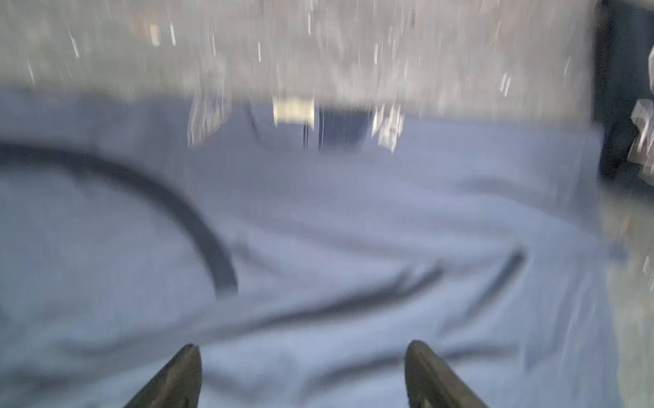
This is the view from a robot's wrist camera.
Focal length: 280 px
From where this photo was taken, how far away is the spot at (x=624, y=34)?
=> about 37.4 cm
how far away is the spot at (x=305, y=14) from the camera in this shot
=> about 26.7 cm
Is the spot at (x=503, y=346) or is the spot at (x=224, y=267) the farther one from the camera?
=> the spot at (x=503, y=346)
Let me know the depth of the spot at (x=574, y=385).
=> about 32.7 cm
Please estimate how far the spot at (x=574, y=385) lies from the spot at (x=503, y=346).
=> about 10.7 cm
